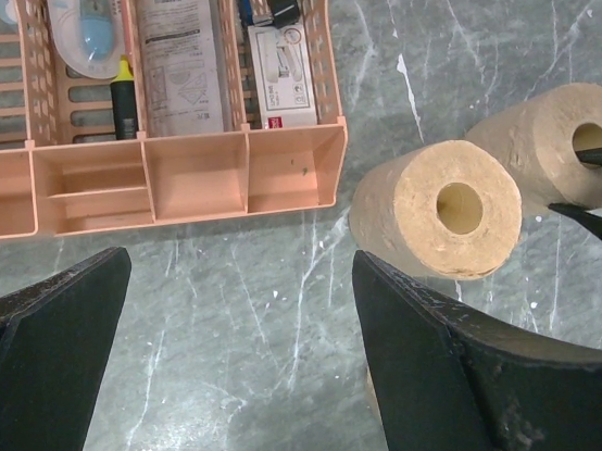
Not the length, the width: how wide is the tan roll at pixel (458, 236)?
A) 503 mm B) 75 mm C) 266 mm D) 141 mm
D
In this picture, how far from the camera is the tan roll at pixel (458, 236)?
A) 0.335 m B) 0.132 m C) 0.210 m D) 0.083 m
A
